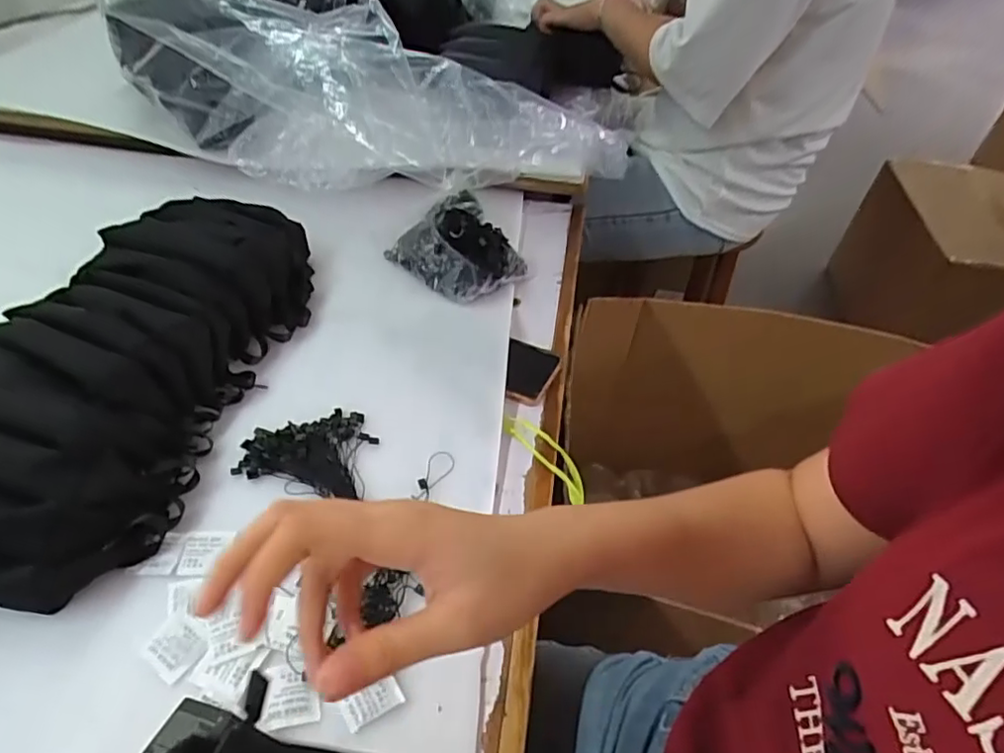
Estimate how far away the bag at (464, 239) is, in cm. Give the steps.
Edge pixels: (435, 202), (511, 283)
Actual span: about 13.4 cm
Span in the image = sqrt((511 - 435)^2 + (283 - 202)^2) = 111 px
Focal length: about 590 px
Distance from the camera = focal length * actual span / span in the image = 590 * 13.4 / 111 = 71.2 cm
